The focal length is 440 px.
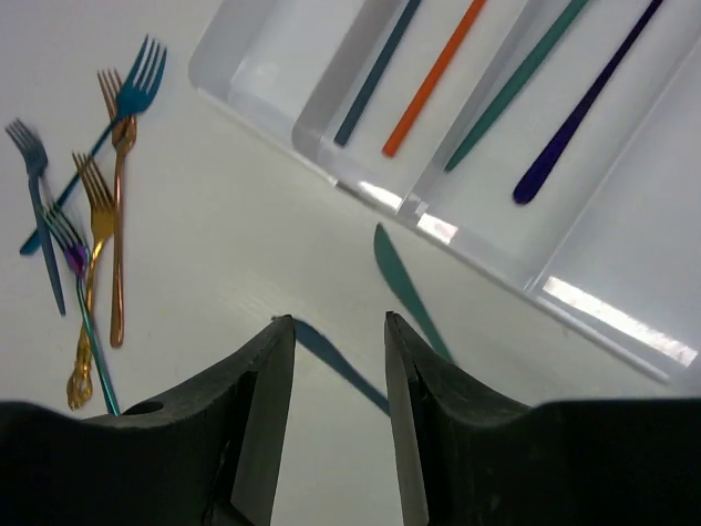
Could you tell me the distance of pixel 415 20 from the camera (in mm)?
271

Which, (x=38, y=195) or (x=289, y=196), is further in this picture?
(x=38, y=195)

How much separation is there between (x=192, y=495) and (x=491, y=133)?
245mm

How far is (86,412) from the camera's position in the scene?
0.35 m

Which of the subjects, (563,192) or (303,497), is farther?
(303,497)

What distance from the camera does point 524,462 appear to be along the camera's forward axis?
0.04m

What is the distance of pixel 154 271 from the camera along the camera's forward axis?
1.096 ft

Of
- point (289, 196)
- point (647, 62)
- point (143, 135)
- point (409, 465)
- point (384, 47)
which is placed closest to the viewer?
point (409, 465)

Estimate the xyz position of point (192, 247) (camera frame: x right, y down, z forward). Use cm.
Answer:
(-11.7, -1.1, 32.4)

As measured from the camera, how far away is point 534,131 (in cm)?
24.7

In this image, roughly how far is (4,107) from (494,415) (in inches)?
19.56

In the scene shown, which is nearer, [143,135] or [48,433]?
[48,433]

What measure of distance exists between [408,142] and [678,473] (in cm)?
25.6

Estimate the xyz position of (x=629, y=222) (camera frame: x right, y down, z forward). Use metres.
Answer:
(0.148, -0.022, 0.229)

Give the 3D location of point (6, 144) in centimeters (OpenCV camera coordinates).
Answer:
(-31.0, -10.7, 39.3)

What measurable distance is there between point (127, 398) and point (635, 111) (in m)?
0.39

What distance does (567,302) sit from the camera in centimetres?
23.7

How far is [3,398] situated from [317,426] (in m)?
0.30

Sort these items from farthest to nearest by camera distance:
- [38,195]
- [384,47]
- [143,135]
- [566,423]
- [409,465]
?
[38,195] → [143,135] → [384,47] → [409,465] → [566,423]

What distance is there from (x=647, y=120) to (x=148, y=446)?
0.27 m

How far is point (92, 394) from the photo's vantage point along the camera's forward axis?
34.8 cm

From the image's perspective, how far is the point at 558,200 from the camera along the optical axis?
24.1cm

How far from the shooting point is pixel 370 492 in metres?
0.27
